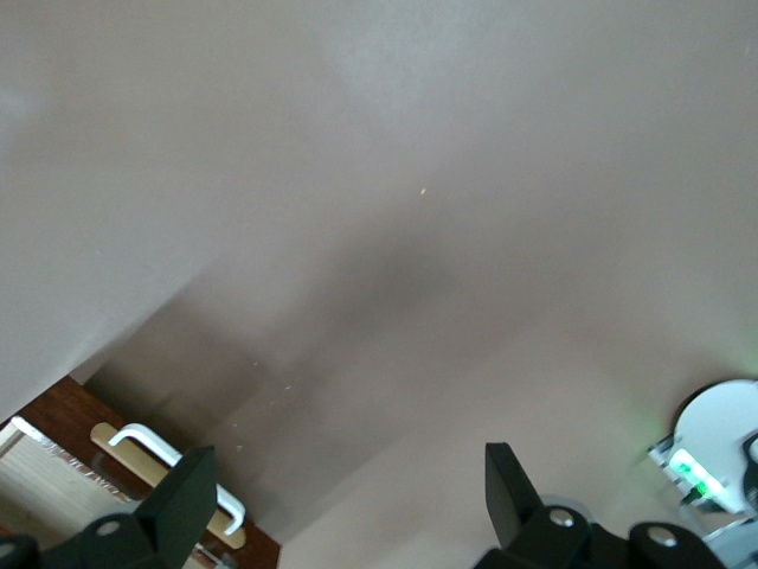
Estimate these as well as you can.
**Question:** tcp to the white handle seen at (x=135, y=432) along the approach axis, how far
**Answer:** The axial distance from the jaws to the white handle seen at (x=135, y=432) is 29.6 cm.

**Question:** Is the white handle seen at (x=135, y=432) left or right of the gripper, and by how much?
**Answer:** The side offset from the fingertips to the white handle seen at (x=135, y=432) works out to 24.1 cm to the left.

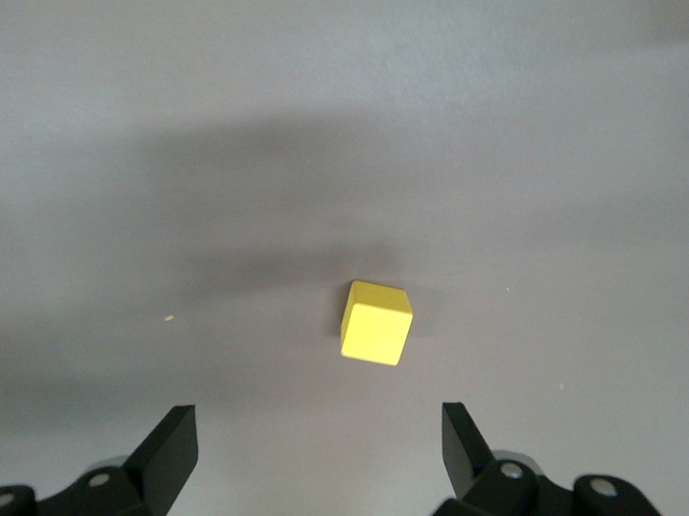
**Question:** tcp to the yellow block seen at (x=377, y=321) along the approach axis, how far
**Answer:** The axial distance from the jaws to the yellow block seen at (x=377, y=321) is 17.3 cm.

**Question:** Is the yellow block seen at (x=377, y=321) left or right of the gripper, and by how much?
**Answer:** The side offset from the fingertips to the yellow block seen at (x=377, y=321) works out to 3.7 cm to the right.

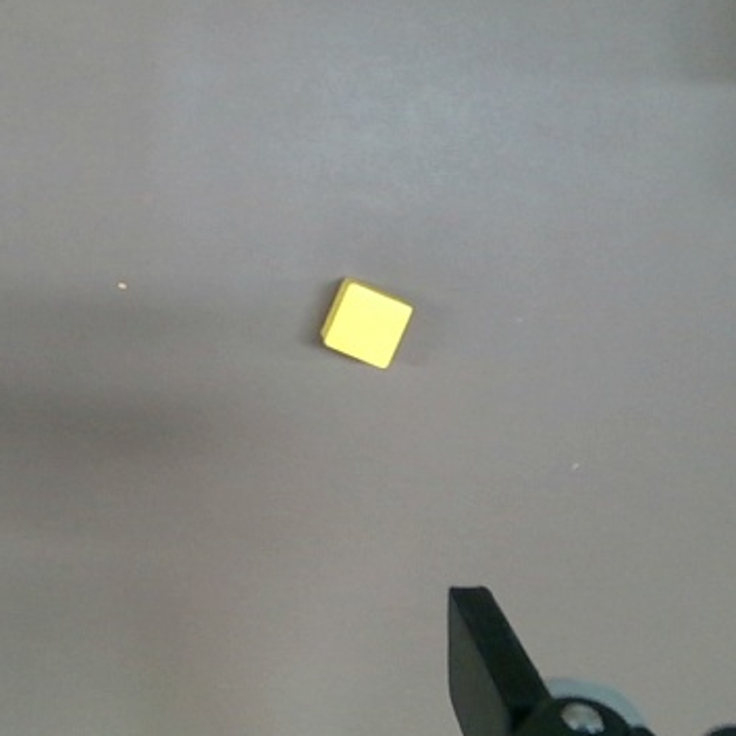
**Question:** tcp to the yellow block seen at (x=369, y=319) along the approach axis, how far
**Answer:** The axial distance from the jaws to the yellow block seen at (x=369, y=319) is 42.5 cm.

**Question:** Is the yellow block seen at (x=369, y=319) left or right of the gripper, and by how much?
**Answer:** The side offset from the fingertips to the yellow block seen at (x=369, y=319) works out to 9.0 cm to the right.

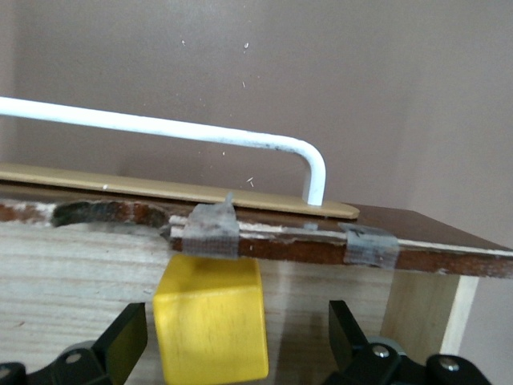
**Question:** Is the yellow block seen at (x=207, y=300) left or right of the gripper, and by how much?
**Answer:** The side offset from the fingertips to the yellow block seen at (x=207, y=300) works out to 1.1 cm to the left.

